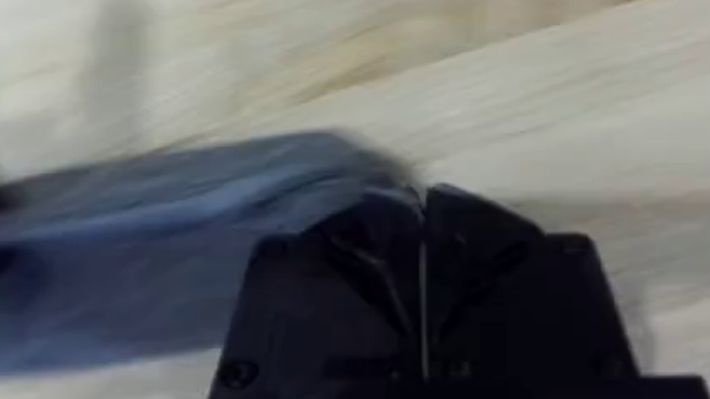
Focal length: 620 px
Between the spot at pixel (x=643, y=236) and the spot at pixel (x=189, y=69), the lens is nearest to the spot at pixel (x=643, y=236).
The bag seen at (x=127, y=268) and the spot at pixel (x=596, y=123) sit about 21.0 centimeters from each other.
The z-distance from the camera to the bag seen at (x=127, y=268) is 26.3 centimeters.
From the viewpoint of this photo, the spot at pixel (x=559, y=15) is 27.9 centimeters away.
